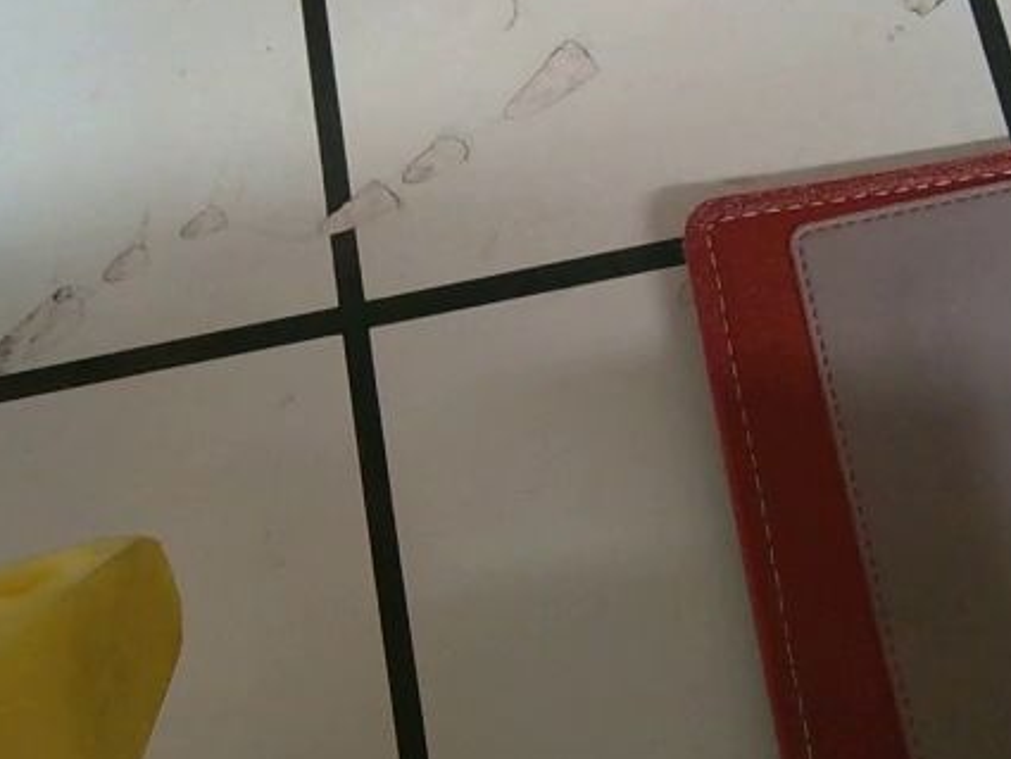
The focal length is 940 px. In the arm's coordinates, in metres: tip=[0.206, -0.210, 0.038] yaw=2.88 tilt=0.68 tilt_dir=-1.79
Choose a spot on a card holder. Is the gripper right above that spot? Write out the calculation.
Card holder: pixel (760, 453)
Going straight down, the gripper lands at: (644, 555)
Gap right in the image ≈ 0.015 m
Gap up in the image ≈ 0.013 m
Image right, in the arm's axes = (cos(yaw), sin(yaw)) = (cos(2.88), sin(2.88)) = (-0.966, 0.259)
Image up, in the arm's axes = (-sin(yaw), cos(yaw)) = (-0.259, -0.966)
Move = gap right × image right + gap up × image up = 0.015 × (-0.966, 0.259) + 0.013 × (-0.259, -0.966) = (-0.018, -0.009) m
New position = tip + move = (0.206, -0.210) + (-0.018, -0.009) = (0.188, -0.219) m
Distance to move = √((-0.018)² + (-0.009)²) = 0.02012 m
Lined up (within 0.02 m)? 0.02012 ≥ 0.02, so no
